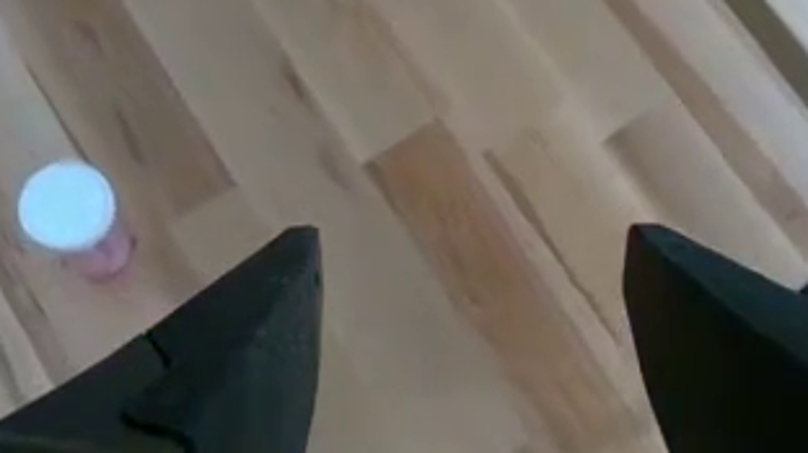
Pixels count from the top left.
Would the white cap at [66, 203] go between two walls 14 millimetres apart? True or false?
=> False.
